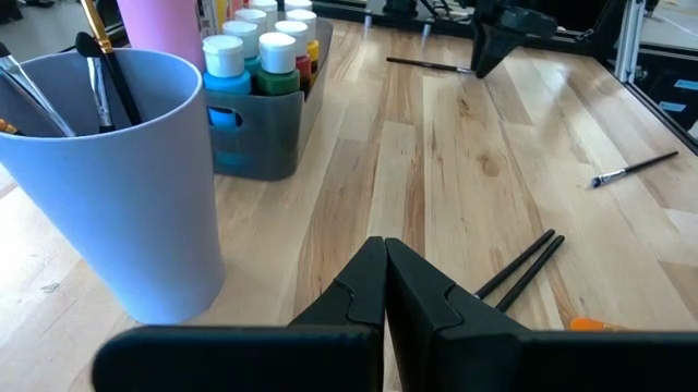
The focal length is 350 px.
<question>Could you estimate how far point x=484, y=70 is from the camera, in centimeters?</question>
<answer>Looks like 49.5 cm.</answer>
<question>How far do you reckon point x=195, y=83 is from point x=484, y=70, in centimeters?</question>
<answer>Around 44.9 cm.</answer>
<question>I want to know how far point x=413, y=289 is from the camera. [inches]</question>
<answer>Depth: 2.8 in.</answer>
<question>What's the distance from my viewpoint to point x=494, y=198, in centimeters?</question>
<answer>31.1 cm from the camera.</answer>
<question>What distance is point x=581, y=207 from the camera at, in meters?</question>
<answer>I'd say 0.313 m.</answer>
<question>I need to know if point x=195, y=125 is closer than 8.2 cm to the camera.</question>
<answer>no</answer>
